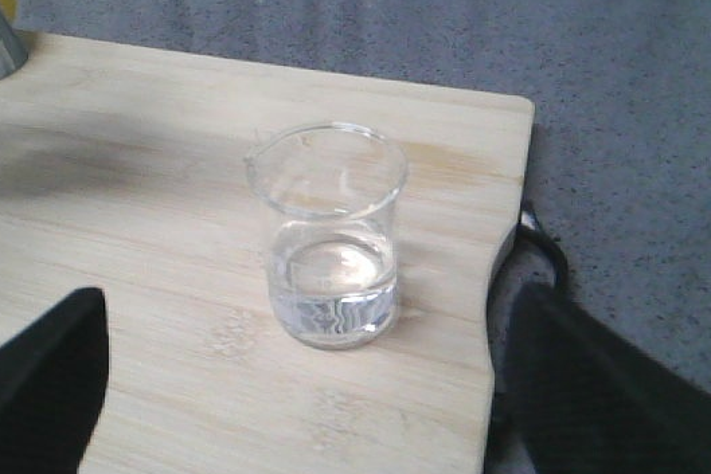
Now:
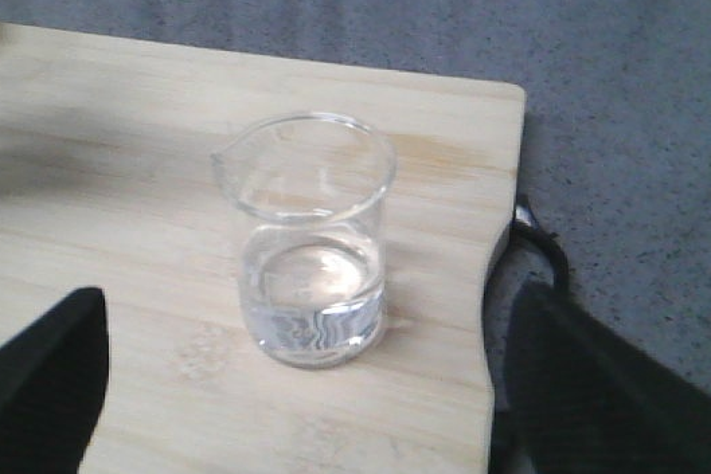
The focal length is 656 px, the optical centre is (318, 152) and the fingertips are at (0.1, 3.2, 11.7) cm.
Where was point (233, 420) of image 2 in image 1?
[261, 391]
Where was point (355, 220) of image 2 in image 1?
[371, 220]
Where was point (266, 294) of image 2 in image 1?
[292, 283]
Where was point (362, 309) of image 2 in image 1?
[376, 299]
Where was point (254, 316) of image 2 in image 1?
[281, 302]
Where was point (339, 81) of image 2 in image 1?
[358, 91]
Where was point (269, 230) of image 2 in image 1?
[294, 226]
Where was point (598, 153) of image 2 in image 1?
[602, 164]
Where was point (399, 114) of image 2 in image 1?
[414, 124]
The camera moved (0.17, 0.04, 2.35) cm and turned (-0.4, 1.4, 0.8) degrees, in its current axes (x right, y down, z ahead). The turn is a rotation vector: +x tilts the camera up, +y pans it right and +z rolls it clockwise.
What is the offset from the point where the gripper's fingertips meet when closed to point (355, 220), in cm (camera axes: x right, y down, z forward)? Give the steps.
In image 1: (371, 220)
Lens distortion: small
With the camera's turn undone = (371, 220) rotated by (0.4, -1.4, -0.8) degrees = (356, 215)
Shift in y = 215 − 220 = -5 px, too small to triangulate
Depth by eye ≈ 17.2 cm
Right of the camera = (x − centre x) × depth ÷ focal length = (355 − 318) × 17.2 ÷ 656 = 1.0 cm
Down from the camera = (y − centre y) × depth ÷ focal length = (220 − 152) × 17.2 ÷ 656 = 1.8 cm
From the fingertips = (right, down, depth) − fingertips = (1.0, 1.8, 17.2) − (0.1, 3.2, 11.7) = (0.9, -1.4, 5.5) cm
Would closing now pinch that exact spot? no
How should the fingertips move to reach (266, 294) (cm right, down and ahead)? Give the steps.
In image 1: (292, 283)
Lens distortion: small
With the camera's turn undone = (292, 283) rotated by (0.4, -1.4, -0.8) degrees = (278, 279)
Shift in y = 279 − 294 = -15 px
Pixels from centre = 279 − 152 = 127 px
Depth = (focal length × move down − pixels from centre × move ahead) ÷ shift = (656 × 0.04 − 127 × 2.35) ÷ (-15) = (26.24 − 298.45) ÷ (-15) = -272.21 ÷ (-15) = 18.1 cm
Right of the camera = (x − centre x) × depth ÷ focal length = (266 − 318) × 18.1 ÷ 656 = -1.4 cm
Down from the camera = (y − centre y) × depth ÷ focal length = (294 − 152) × 18.1 ÷ 656 = 3.9 cm
From the fingertips = (right, down, depth) − fingertips = (-1.4, 3.9, 18.1) − (0.1, 3.2, 11.7) = (-1.5, 0.7, 6.4) cm
Would closing now pinch that exact spot? no
